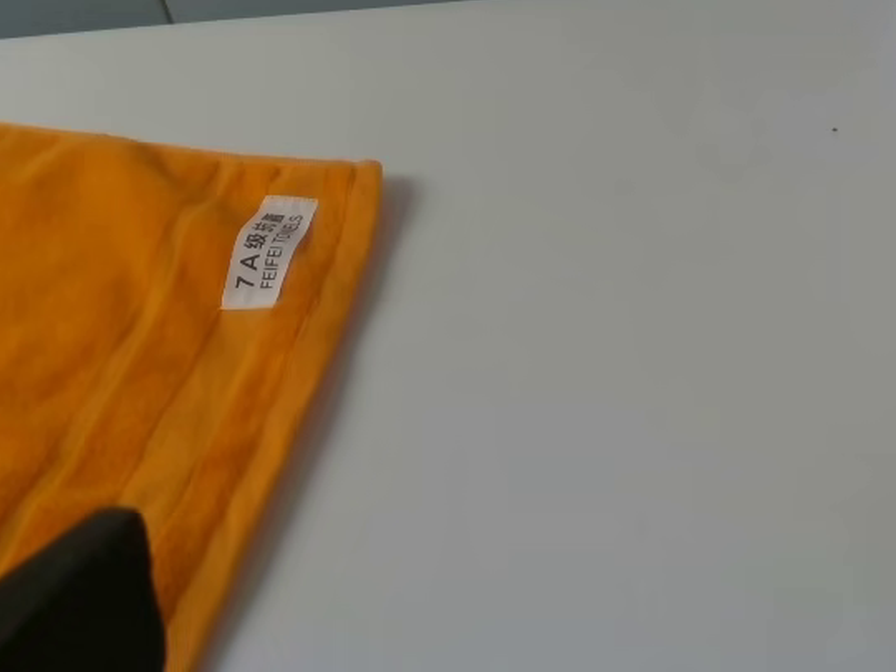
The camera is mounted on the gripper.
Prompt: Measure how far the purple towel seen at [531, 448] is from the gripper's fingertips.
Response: no purple towel in this image

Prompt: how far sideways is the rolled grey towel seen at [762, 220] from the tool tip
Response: can't see any rolled grey towel

